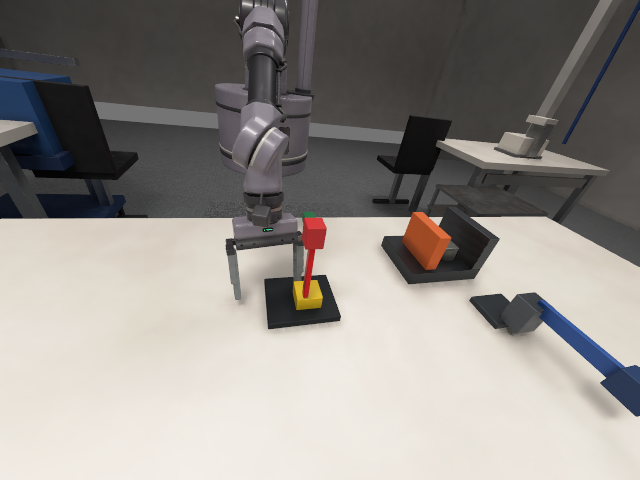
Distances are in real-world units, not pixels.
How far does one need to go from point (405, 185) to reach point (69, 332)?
3.563 m

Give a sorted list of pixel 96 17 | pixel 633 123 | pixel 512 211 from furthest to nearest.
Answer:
pixel 96 17 → pixel 633 123 → pixel 512 211

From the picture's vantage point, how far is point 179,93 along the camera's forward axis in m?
5.386

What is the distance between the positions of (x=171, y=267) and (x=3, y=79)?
147.6 cm

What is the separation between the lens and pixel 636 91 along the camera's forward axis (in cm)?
319.8

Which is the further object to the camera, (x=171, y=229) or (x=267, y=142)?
(x=171, y=229)

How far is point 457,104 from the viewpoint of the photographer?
5927mm

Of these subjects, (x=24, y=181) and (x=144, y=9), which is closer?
(x=24, y=181)

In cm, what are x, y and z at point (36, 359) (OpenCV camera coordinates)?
(-41.6, 17.5, 37.0)

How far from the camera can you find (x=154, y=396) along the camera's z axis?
351 mm

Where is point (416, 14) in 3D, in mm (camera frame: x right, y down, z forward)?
(2123, -4960, 5545)

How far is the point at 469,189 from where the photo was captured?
191.5cm

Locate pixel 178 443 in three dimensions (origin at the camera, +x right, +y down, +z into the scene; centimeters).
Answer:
(-17.6, 25.3, 31.3)

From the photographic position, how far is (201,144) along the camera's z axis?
12.371 ft

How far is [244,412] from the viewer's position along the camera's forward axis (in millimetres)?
349

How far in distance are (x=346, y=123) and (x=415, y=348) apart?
6.900 metres

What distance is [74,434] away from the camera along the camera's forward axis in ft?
1.008

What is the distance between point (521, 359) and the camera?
48.0cm

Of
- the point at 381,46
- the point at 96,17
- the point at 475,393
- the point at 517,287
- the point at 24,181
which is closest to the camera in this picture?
the point at 475,393

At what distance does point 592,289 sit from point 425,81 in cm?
731.4

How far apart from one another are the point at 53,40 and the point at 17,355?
7087mm

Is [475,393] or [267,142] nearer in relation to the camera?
[267,142]

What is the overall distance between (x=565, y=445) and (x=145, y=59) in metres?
7.083
